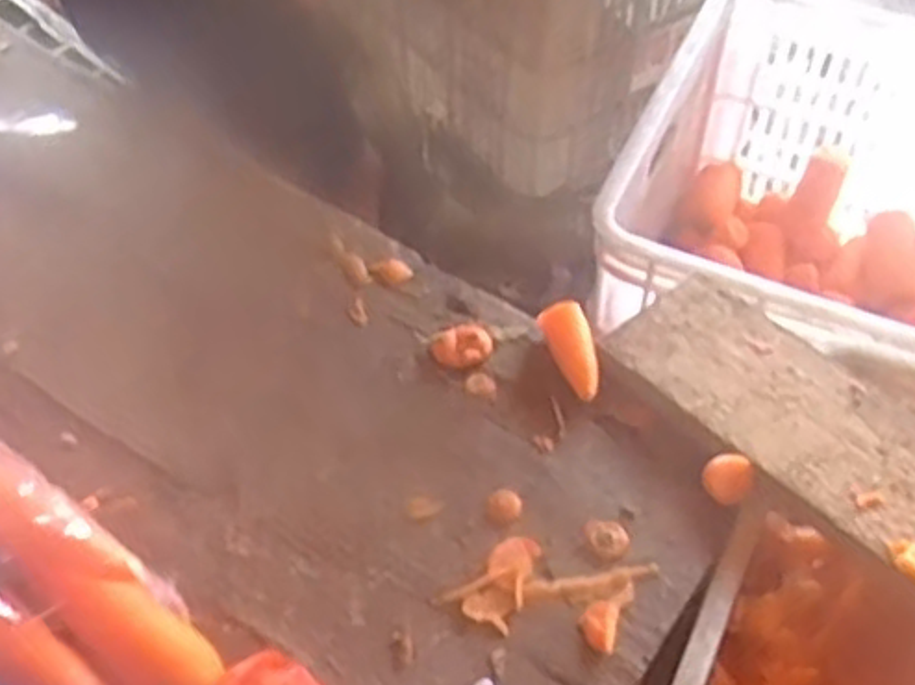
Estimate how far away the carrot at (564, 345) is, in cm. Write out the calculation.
Edges: (548, 306), (594, 399)
Actual size ≈ 6.5 cm
Size in pixels = sqrt((594 - 548)^2 + (399 - 306)^2) = 104 px
Focal length ≈ 1080 px
Depth = focal length * actual size / size in pixels = 1080 * 6.5 / 104 = 67.5 cm
